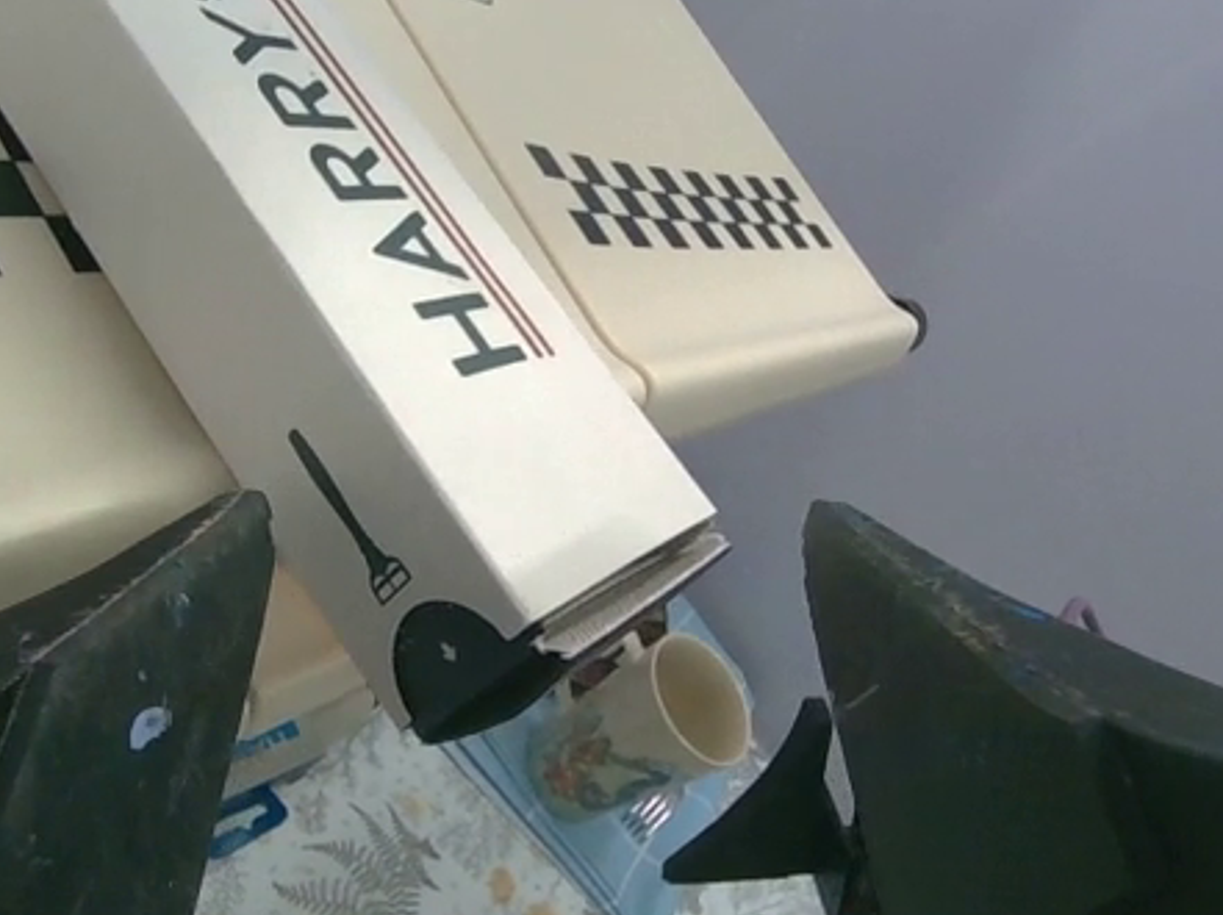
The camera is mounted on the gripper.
(1) I'm curious, is the cup wider than 40 mm? (yes/no)
Solution: Yes
(2) How far should the blue cloth at [600, 852] move left/right, up/down and forward/back, in the camera's frame, to reach where the cup at [666, 719] is? In millimeters, please.
Solution: Right 38 mm; up 119 mm; back 80 mm
